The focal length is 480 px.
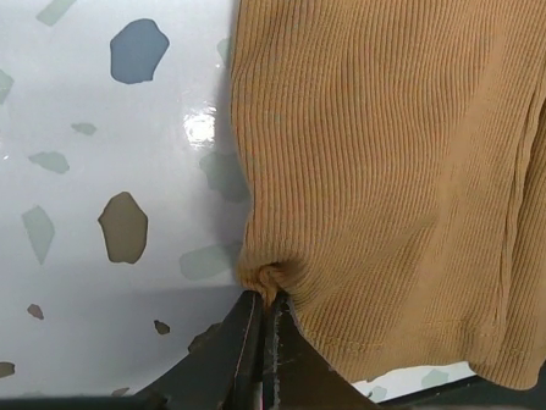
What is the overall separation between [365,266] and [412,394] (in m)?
0.09

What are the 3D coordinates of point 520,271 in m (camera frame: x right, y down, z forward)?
(0.091, 0.025, 0.170)

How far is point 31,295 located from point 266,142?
74 mm

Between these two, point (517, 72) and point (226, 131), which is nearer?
point (226, 131)

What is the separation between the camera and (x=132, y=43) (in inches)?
4.45

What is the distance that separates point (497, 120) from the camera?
0.15 metres

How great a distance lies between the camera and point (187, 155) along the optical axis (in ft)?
0.42

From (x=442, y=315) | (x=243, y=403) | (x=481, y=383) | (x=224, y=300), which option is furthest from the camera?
(x=481, y=383)

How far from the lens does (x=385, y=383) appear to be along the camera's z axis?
18.8 cm

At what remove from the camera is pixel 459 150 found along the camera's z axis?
0.15 m

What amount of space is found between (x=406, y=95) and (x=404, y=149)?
15mm

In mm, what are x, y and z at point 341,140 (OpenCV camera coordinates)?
(18, -17, 128)

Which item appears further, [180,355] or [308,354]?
[180,355]

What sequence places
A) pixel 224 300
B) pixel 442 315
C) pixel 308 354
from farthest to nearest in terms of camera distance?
1. pixel 442 315
2. pixel 224 300
3. pixel 308 354

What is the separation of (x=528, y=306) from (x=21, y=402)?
179 millimetres

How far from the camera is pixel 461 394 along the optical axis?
0.20m

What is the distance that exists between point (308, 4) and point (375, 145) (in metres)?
0.04

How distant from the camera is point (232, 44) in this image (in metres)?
0.12

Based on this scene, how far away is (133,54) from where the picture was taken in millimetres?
114

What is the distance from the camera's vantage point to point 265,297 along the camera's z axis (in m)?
0.14

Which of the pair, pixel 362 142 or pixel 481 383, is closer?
pixel 362 142

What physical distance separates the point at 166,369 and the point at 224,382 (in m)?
0.08

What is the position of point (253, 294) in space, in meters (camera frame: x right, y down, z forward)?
(-0.006, 0.026, 0.136)
